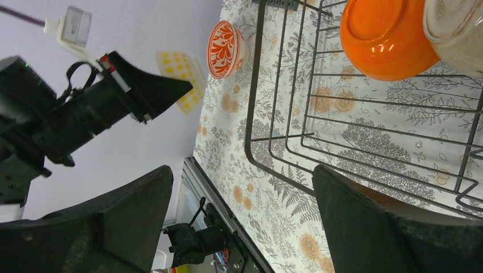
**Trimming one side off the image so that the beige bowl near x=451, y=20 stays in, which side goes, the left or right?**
left

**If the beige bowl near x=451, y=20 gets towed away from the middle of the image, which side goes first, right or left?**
right

